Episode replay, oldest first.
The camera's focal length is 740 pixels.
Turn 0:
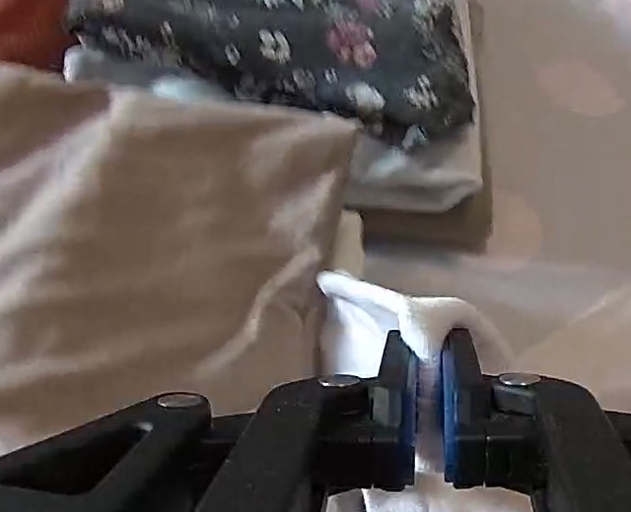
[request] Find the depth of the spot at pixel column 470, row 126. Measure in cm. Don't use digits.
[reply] Forty-one centimetres
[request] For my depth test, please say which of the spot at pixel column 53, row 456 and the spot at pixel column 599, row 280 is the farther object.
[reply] The spot at pixel column 599, row 280
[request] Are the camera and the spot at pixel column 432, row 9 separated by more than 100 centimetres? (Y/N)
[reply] N
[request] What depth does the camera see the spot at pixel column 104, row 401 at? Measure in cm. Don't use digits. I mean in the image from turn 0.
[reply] Twenty-five centimetres
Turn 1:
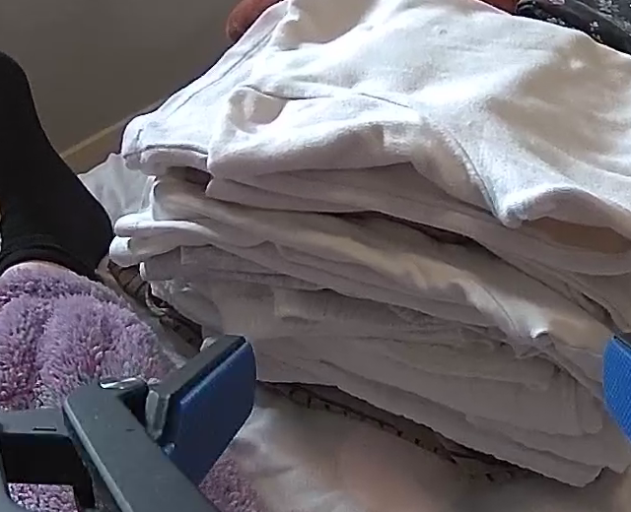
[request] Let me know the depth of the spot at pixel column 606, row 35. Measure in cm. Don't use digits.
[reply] Forty-nine centimetres
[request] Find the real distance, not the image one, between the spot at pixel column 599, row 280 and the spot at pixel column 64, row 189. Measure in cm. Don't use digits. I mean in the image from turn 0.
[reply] Thirty-two centimetres
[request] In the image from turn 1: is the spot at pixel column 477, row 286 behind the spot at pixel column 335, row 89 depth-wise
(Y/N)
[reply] N
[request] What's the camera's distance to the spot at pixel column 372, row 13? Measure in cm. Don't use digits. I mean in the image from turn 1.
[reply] Forty-seven centimetres
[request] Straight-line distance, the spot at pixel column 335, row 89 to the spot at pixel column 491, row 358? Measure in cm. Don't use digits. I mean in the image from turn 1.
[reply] Sixteen centimetres
